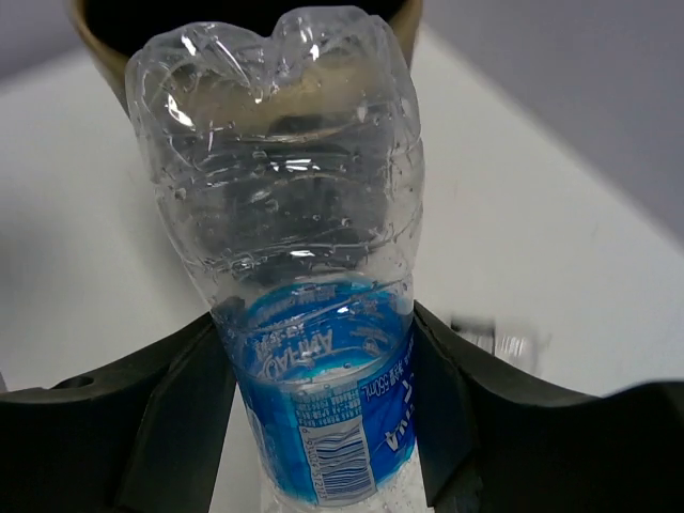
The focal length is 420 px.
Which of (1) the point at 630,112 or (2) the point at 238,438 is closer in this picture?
(2) the point at 238,438

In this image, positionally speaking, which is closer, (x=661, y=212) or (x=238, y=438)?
(x=238, y=438)

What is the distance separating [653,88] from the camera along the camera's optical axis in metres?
0.429

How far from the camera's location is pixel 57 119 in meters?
0.557

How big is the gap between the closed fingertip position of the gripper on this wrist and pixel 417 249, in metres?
0.343

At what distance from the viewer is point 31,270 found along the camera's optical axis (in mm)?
464

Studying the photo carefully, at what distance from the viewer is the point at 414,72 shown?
0.606 meters

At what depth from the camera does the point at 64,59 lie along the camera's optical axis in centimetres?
60.9

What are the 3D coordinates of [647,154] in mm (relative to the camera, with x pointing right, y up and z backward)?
(346, 123, -470)

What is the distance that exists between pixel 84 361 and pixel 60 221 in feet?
0.588

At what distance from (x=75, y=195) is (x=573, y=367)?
0.602 metres

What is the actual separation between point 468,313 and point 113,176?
18.00 inches

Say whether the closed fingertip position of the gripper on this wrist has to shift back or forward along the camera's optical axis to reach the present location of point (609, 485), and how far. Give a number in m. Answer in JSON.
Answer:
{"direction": "back", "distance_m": 0.120}

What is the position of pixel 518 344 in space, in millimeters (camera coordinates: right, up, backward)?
(161, -75, -380)

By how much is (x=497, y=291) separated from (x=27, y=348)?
502 millimetres

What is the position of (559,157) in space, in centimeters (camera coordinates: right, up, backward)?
(28.4, 13.8, -54.3)

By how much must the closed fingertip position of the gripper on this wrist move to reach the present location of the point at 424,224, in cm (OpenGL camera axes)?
(10.4, 6.2, -34.8)

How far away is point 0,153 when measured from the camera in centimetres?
53.2

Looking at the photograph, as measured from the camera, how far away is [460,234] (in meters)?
0.493

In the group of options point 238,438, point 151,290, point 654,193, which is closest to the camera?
point 238,438

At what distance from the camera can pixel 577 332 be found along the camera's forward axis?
1.457 feet

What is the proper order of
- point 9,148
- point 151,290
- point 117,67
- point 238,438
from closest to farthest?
1. point 238,438
2. point 117,67
3. point 151,290
4. point 9,148

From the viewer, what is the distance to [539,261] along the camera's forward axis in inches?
18.90

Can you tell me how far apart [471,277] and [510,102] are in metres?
0.282

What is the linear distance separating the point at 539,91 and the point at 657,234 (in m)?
0.230

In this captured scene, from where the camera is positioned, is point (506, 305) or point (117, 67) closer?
point (117, 67)

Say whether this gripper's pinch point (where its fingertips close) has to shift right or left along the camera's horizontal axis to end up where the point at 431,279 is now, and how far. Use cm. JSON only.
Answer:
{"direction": "right", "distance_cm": 10.6}
